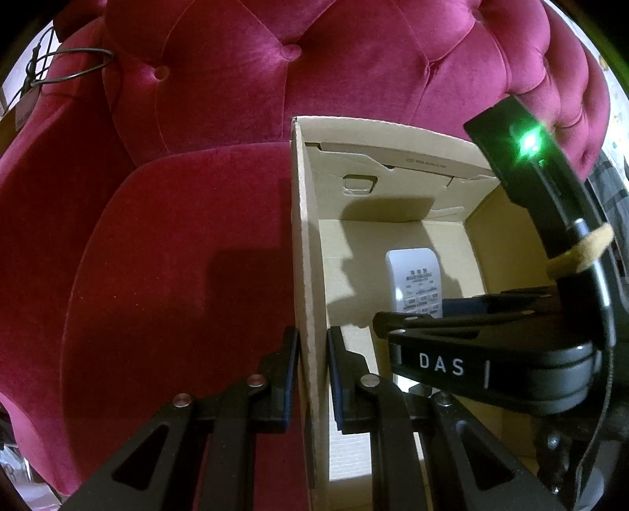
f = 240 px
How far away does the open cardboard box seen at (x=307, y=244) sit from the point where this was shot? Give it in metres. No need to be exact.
0.10 metres

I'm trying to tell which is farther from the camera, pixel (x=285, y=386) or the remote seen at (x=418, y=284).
the remote seen at (x=418, y=284)

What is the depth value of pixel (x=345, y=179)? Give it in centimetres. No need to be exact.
19 centimetres

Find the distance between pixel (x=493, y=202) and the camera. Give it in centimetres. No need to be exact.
20 centimetres

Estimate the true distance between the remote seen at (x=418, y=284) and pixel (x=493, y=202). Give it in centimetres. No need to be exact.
15 centimetres

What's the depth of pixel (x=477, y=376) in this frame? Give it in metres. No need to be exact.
0.06 metres

